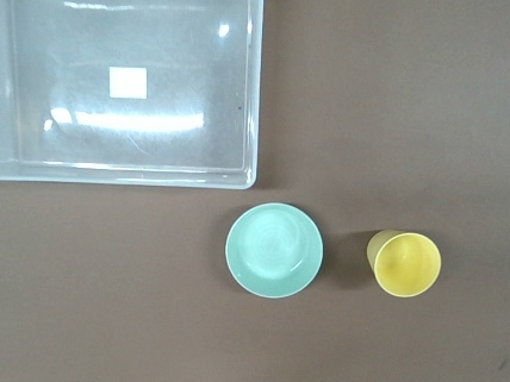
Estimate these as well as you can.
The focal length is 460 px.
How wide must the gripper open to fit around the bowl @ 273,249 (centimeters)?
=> 12.5 centimeters
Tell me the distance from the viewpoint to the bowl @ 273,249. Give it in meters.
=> 0.612 meters
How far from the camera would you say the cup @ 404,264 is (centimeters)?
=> 57.8 centimeters
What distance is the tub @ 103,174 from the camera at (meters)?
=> 0.579 meters
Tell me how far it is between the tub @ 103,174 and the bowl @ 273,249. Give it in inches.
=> 9.3 inches
